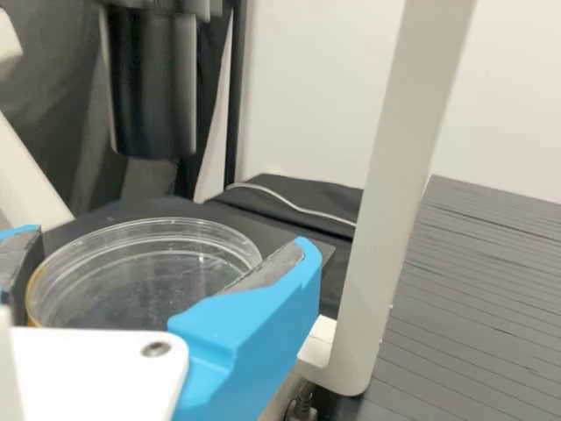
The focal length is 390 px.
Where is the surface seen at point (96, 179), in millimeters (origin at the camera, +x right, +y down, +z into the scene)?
(-451, -75, 977)

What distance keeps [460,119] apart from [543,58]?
0.158 metres

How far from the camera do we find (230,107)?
959mm

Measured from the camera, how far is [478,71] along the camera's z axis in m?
0.712

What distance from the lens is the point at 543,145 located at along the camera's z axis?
0.708 meters

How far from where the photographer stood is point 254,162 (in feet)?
3.294

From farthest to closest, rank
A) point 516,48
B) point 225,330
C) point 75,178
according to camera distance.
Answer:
point 75,178
point 516,48
point 225,330

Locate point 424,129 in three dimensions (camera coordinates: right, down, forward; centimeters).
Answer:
(5.5, -3.1, 15.0)

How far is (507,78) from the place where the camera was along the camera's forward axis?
2.280 ft

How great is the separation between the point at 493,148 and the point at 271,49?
0.504 metres

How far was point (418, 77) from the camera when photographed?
0.146 meters

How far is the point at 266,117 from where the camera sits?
3.126 feet

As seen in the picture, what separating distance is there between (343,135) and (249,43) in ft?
0.981

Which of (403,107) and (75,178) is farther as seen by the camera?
(75,178)

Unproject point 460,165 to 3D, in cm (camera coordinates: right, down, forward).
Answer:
(35.3, -8.7, 77.7)

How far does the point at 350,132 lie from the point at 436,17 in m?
0.755

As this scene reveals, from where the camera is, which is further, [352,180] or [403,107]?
[352,180]

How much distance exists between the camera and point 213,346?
6.9cm

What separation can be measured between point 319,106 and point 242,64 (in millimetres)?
207

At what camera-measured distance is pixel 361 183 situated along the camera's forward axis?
2.974 feet

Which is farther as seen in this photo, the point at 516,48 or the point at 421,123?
the point at 516,48

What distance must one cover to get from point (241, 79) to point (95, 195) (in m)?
0.461

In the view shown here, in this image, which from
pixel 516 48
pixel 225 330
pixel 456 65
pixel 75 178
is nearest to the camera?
pixel 225 330
